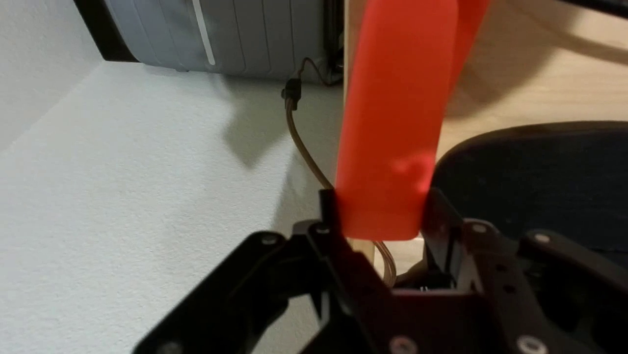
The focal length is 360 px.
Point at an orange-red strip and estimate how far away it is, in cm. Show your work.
Position in the image: (395, 123)
Opposite edges: (346, 97), (441, 125)
Size in pixels = sqrt((441 - 346)**2 + (125 - 97)**2) = 99 px
True size ~ 4.0 cm
Depth = focal length * true size / size in pixels = 360 * 4.0 / 99 = 14.5 cm
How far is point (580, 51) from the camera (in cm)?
17.4
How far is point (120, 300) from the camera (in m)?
0.526
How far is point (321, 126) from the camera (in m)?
0.769
